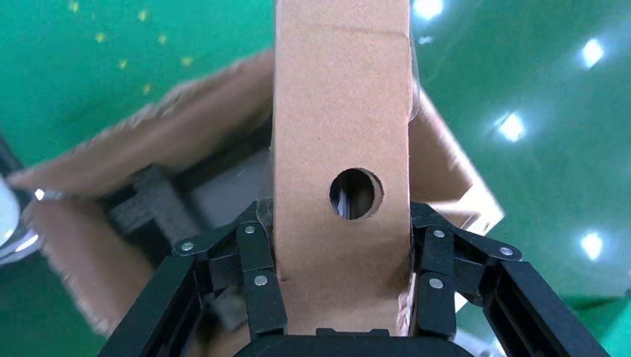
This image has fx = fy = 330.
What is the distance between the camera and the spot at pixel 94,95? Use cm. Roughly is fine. Estimated at 50 cm.
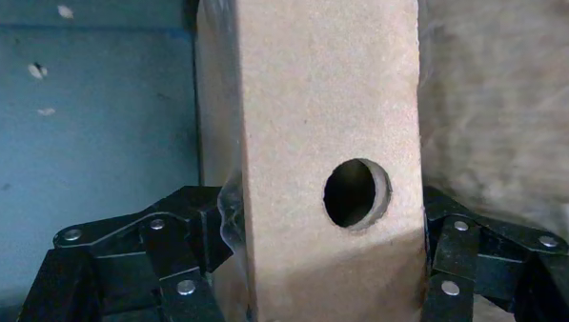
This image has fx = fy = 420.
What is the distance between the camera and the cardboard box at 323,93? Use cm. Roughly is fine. Estimated at 11 cm.
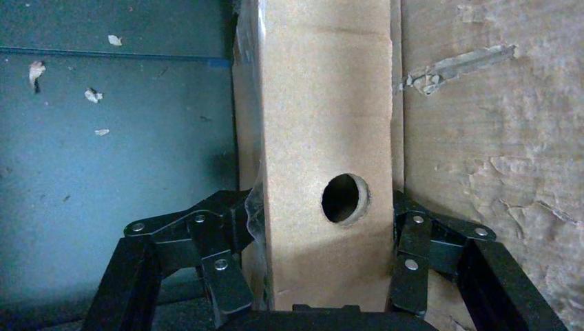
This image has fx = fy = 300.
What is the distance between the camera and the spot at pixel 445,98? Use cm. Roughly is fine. Estimated at 12 cm.
